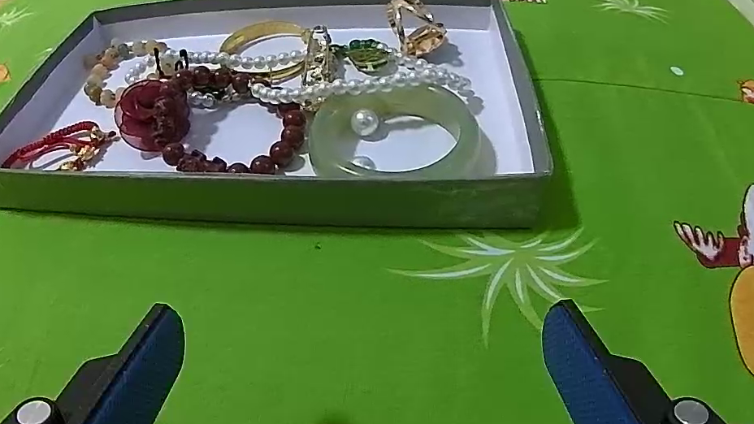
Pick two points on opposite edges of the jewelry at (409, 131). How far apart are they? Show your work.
Physical size ~ 7.8 cm
Edges: (311, 131), (481, 131)
Size in pixels = 481 - 311 = 170 px
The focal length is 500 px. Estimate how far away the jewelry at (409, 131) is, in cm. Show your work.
Depth = focal length * physical size / size in pixels = 500 * 7.8 / 170 = 22.9 cm
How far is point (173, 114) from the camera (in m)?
0.238
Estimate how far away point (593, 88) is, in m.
0.270
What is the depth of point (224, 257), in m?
0.201
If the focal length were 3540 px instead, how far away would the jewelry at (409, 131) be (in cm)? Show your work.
Depth = focal length * physical size / size in pixels = 3540 * 7.8 / 170 = 162.4 cm
